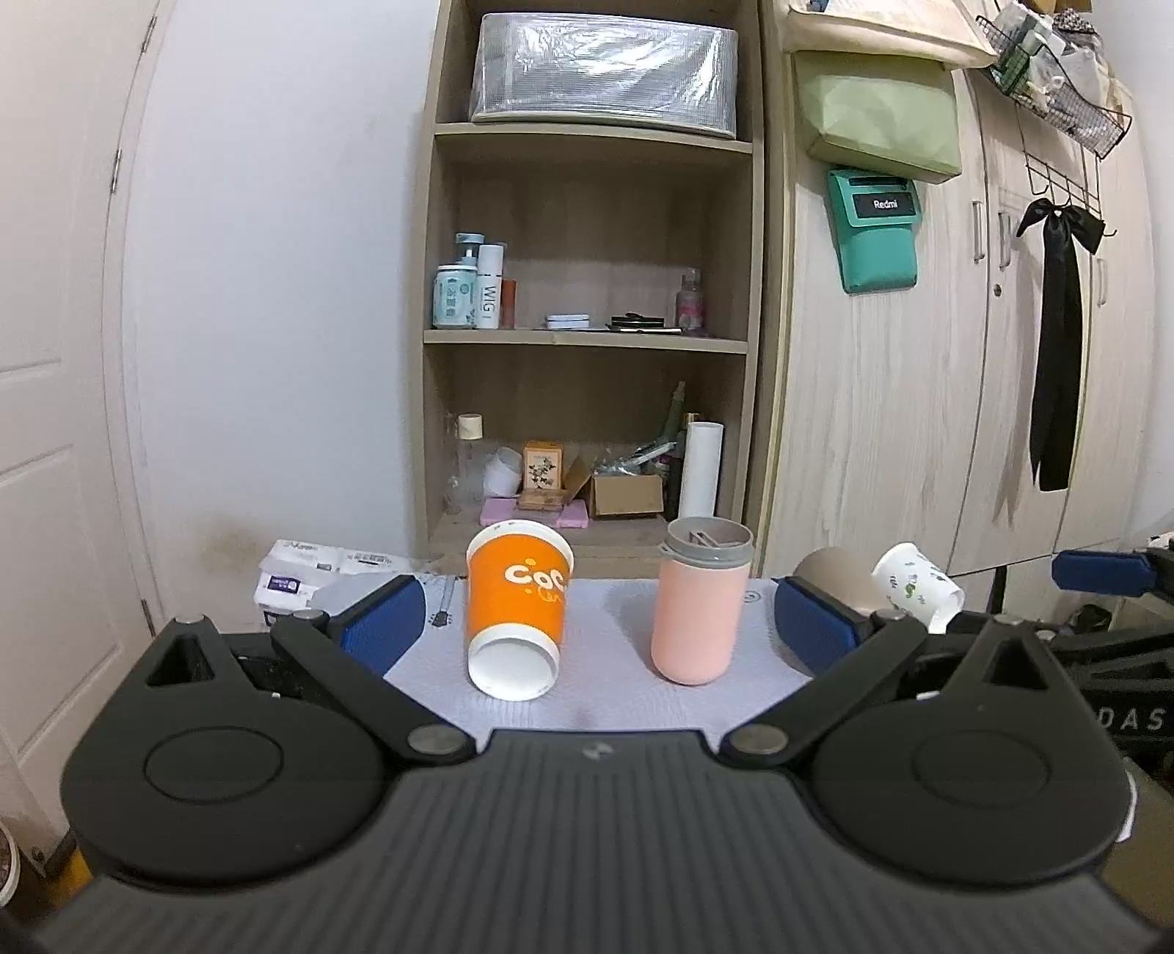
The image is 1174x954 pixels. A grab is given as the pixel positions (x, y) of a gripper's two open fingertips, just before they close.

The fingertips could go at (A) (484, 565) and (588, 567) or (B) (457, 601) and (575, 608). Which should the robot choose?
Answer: B

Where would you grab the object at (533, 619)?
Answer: [[454, 601], [577, 605]]

